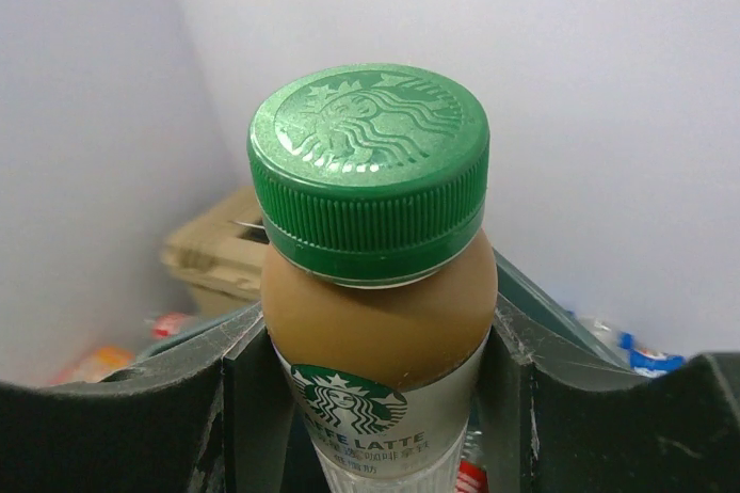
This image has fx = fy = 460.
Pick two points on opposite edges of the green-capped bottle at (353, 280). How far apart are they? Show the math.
Actual size ≈ 4.7 cm
Opposite edges: (262, 285), (495, 273)
Size in pixels = √((495 - 262)² + (285 - 273)²) = 233 px
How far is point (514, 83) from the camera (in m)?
0.629
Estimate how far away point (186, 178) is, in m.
0.882
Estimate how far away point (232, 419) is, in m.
0.084
